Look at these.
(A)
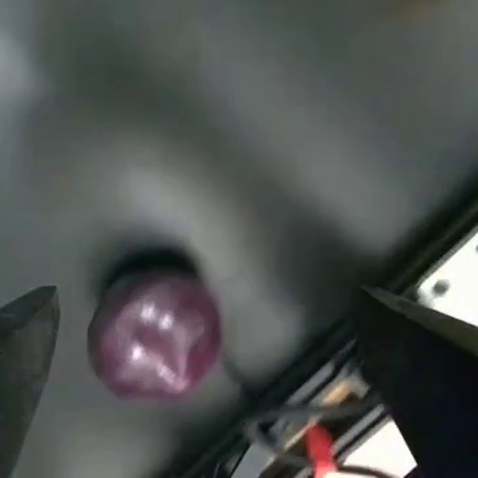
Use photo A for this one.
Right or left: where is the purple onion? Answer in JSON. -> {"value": "left"}
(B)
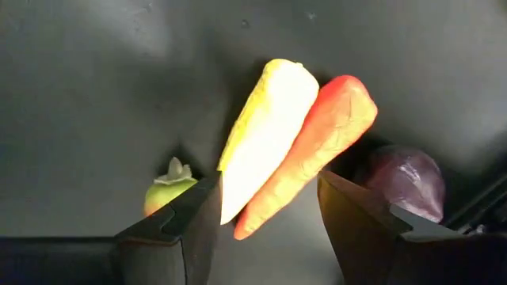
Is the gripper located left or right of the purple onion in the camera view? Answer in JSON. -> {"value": "left"}
